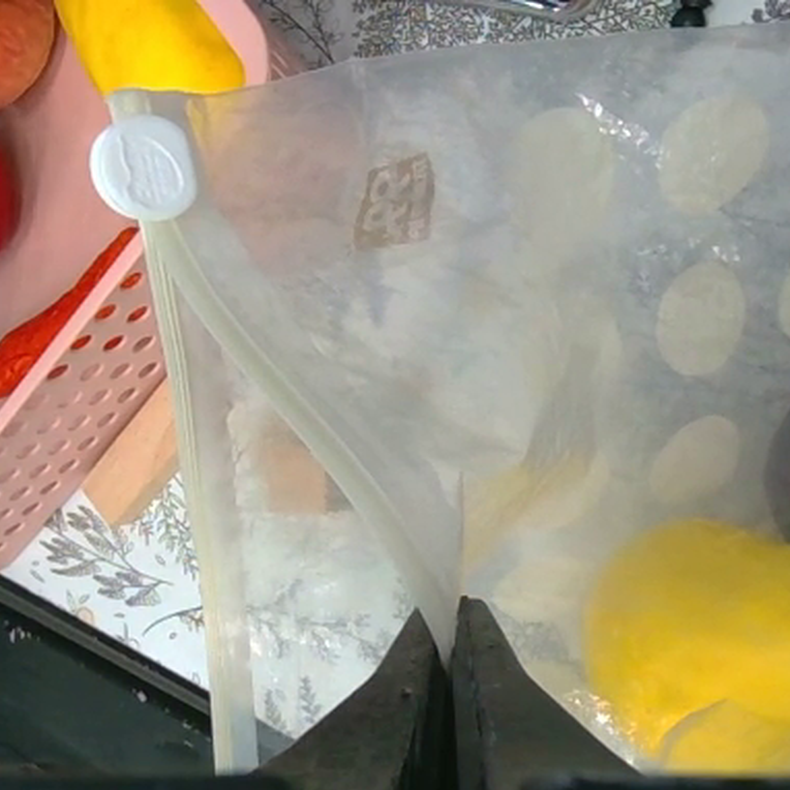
If the yellow fruit at (749, 642) were pushed directly away from the white slider, would it move to the left or right in the image? Right
For someone standing opposite the camera and facing it, is the white slider to their right or left of the yellow fruit at (749, 642)? Right
A time-of-flight sensor at the camera times light round trips. Which gives the longer round trip: the yellow fruit at (749, 642) or the white slider? The yellow fruit
Turn the image a quarter turn counterclockwise. Which of the yellow fruit at (749, 642) or the white slider would then be further right? The yellow fruit
